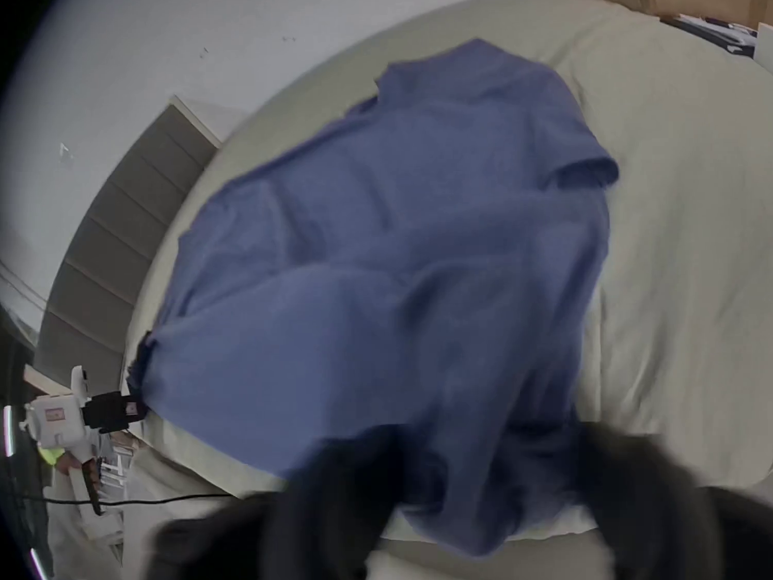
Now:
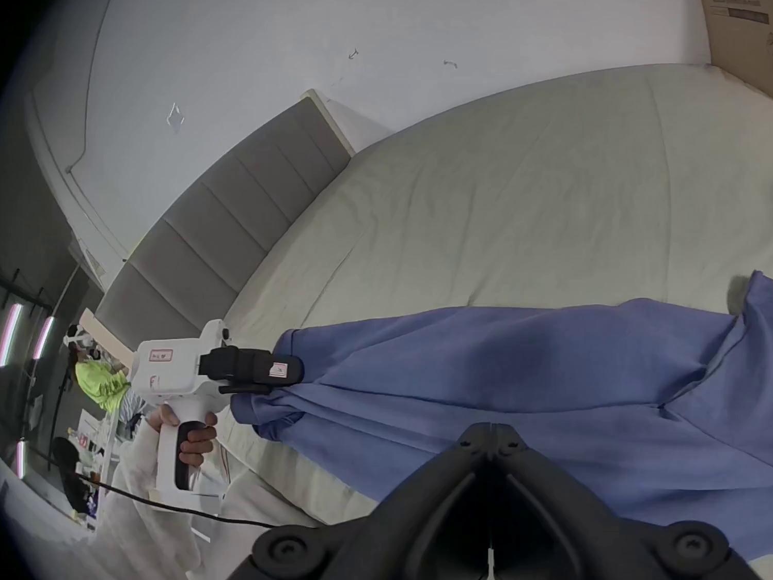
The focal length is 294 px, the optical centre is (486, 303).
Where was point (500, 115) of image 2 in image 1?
[316, 79]
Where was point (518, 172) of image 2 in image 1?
[289, 135]
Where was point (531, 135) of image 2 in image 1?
[319, 94]
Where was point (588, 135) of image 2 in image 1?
[358, 79]
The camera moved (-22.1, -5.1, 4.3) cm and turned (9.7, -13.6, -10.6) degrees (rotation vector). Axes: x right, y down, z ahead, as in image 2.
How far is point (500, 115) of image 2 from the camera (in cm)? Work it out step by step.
Match in image 1: (316, 79)
Lens distortion: too large to triangulate
Depth by eye: about 64.9 cm
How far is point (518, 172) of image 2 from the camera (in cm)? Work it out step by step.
Match in image 1: (289, 135)
Lens distortion: too large to triangulate
Depth by eye: about 41.5 cm
